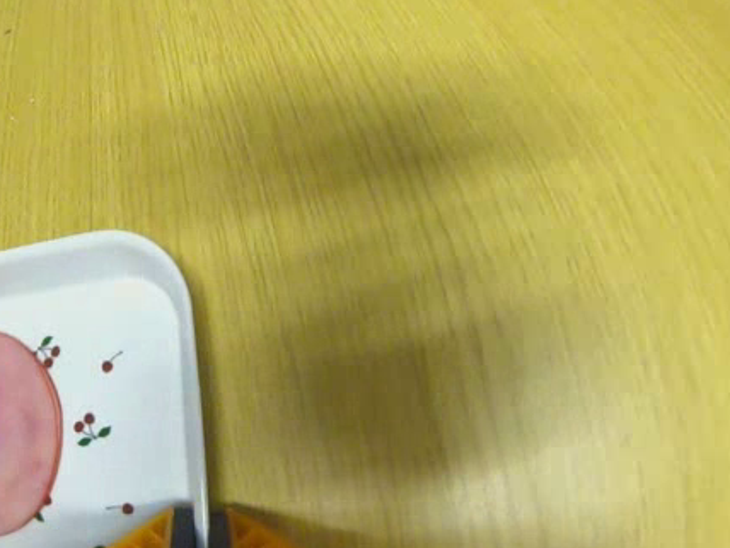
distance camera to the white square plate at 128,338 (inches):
6.8
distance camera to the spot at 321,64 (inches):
8.2
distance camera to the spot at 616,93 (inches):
7.8
